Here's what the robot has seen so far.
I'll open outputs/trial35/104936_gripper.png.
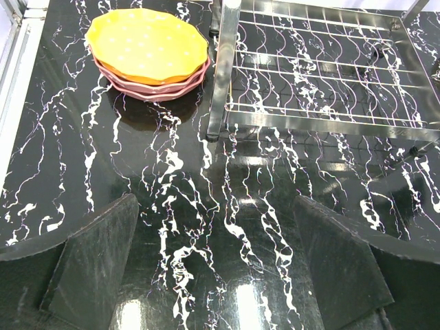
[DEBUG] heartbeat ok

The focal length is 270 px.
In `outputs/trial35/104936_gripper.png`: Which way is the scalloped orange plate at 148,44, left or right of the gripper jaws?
left
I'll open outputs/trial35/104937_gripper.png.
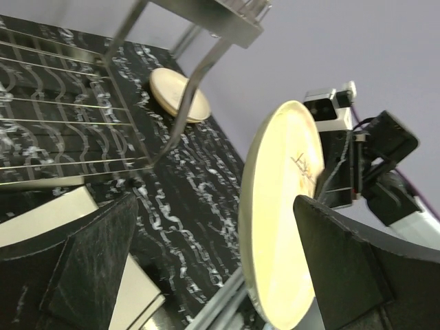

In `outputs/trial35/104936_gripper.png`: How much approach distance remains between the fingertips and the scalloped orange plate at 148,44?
14.8 inches
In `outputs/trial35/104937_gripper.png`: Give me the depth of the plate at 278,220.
9.2 inches
